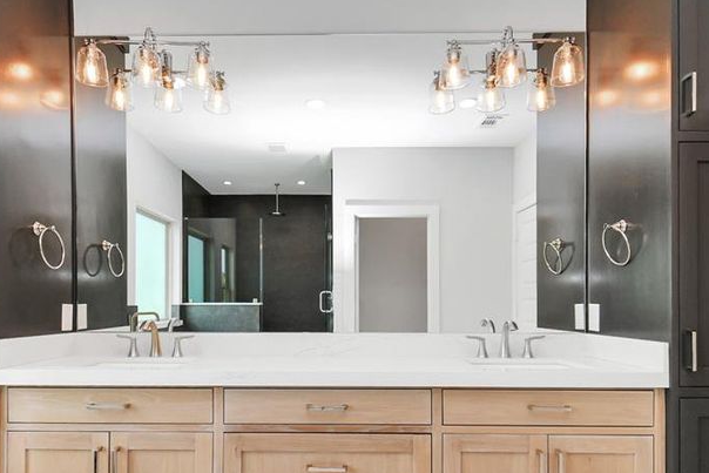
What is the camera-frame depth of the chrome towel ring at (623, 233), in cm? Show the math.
Opposite edges: (619, 219), (619, 267)
True size parallel to the image plane ≈ 17.2 cm
Size in the image = 267 − 219 = 48 px
Focal length ≈ 580 px
Distance from the camera = focal length × true size / size in the image = 580 × 17.2 / 48 = 207.8 cm
